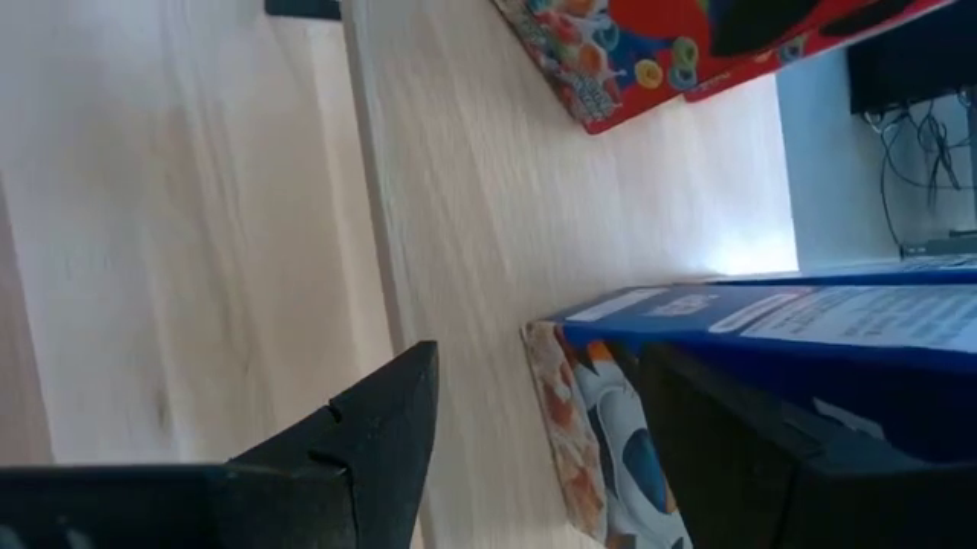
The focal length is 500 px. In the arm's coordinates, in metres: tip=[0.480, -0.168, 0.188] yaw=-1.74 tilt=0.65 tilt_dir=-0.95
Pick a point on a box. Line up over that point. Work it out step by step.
Box: pixel (860, 351)
Where the gripper would land: (462, 347)
Gap right in the picture ≈ 0.024 m
Gap up in the picture ≈ 0.003 m
Picture right, in the arm's axes = (cos(yaw), sin(yaw)) = (cos(-1.74), sin(-1.74)) = (-0.168, -0.986)
Picture up, in the arm's axes = (-sin(yaw), cos(yaw)) = (0.986, -0.168)
Move = gap right × picture right + gap up × picture up = 0.024 × (-0.168, -0.986) + 0.003 × (0.986, -0.168) = (-0.001, -0.024) m
New position = tip + move = (0.480, -0.168) + (-0.001, -0.024) = (0.479, -0.192) m
Distance to move = √((-0.001)² + (-0.024)²) = 0.024 m
Already lined up (within 0.02 m)? 0.024 ≥ 0.02, so no
